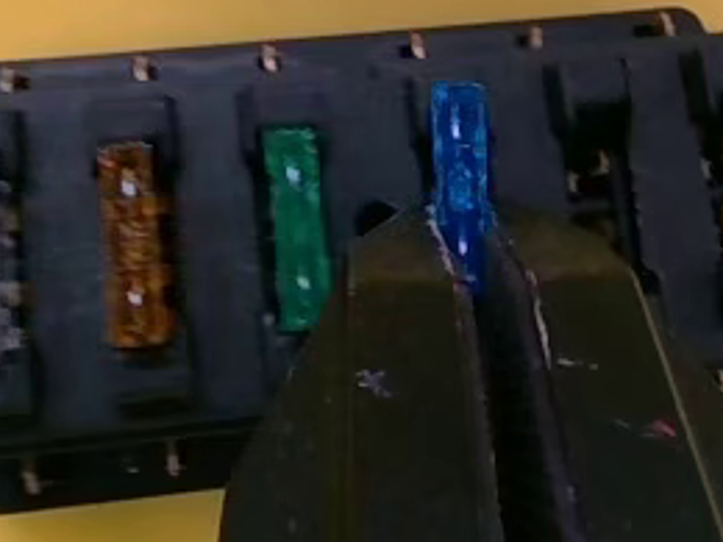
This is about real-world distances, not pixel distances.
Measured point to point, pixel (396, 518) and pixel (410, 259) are 28 millimetres apart.
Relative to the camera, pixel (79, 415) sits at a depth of 112 millimetres.
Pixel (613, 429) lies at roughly 67 millimetres from the camera.
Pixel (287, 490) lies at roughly 65 millimetres from the camera.
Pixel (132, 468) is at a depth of 124 millimetres.
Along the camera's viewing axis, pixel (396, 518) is 62 millimetres out.
